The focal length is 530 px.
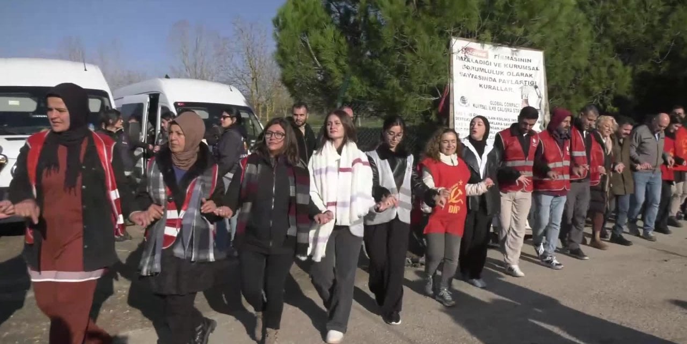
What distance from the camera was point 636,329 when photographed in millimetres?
4473

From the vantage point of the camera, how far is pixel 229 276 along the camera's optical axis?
18.9ft

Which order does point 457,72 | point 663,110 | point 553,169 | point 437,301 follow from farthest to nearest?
1. point 663,110
2. point 457,72
3. point 553,169
4. point 437,301

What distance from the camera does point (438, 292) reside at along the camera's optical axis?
201 inches

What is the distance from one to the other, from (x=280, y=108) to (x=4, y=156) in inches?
777

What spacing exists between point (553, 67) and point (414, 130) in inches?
109

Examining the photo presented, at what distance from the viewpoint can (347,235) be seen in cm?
418

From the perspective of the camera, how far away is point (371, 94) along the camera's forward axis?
31.5 ft

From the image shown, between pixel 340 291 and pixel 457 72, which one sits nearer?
pixel 340 291

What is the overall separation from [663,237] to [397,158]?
586 cm

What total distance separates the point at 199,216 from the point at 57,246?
857 mm

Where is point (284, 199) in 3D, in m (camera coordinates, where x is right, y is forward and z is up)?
(-0.43, 3.84, -0.20)

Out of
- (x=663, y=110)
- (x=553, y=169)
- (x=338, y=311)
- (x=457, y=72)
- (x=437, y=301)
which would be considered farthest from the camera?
(x=663, y=110)

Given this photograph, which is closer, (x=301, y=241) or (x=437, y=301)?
(x=301, y=241)

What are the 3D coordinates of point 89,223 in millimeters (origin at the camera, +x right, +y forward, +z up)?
(-1581, 3283, -319)

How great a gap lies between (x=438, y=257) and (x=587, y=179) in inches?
113

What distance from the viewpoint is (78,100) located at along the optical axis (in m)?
3.20

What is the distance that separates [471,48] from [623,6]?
6146 millimetres

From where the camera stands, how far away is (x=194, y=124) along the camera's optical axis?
353cm

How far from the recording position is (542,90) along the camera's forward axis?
825 cm

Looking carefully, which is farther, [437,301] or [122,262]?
[122,262]

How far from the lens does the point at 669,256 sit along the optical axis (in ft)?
22.8

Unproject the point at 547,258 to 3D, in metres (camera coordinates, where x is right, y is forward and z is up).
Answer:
(2.45, 6.35, -1.04)
